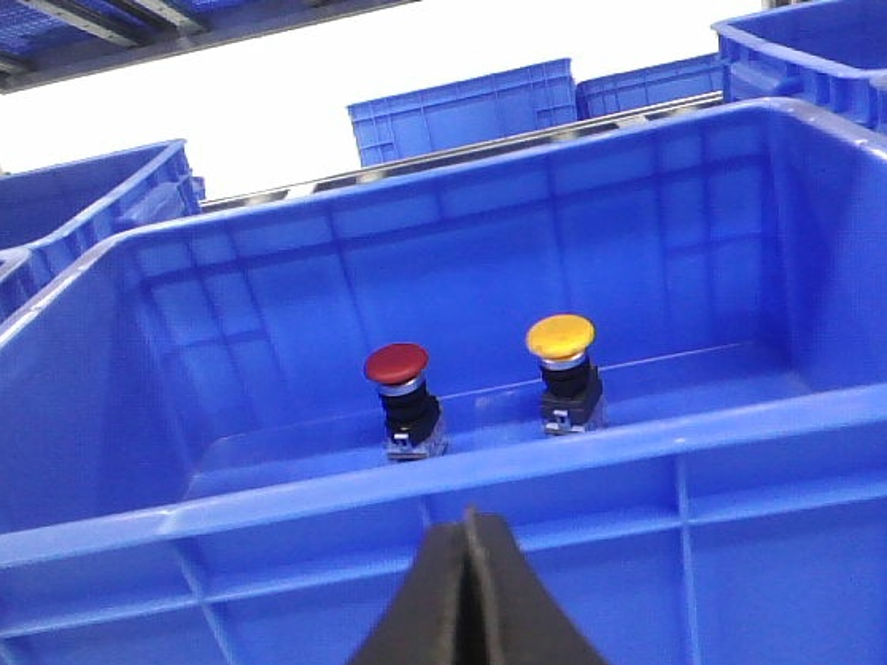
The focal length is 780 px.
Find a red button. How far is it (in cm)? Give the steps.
Position in the image: (395, 365)
Endpoints: (366, 365), (426, 365)
Span in the image = 426 − 366 = 60 px
Real span ≈ 3.7 cm
Distance = focal length × real span / span in the image = 780 × 3.7 / 60 = 48.1 cm
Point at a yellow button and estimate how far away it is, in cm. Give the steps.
Position in the image: (557, 338)
Endpoints: (526, 337), (593, 337)
Span in the image = 593 − 526 = 67 px
Real span ≈ 3.8 cm
Distance = focal length × real span / span in the image = 780 × 3.8 / 67 = 44.2 cm
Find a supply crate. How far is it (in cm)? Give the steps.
Position in the image: (514, 102)
Endpoints: (355, 136), (573, 89)
Span in the image = √((573 − 355)² + (136 − 89)²) = 223 px
Real span ≈ 41.9 cm
Distance = focal length × real span / span in the image = 780 × 41.9 / 223 = 146.6 cm
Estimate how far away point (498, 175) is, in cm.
48.0
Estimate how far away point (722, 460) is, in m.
0.20
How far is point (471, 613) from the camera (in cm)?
9.2
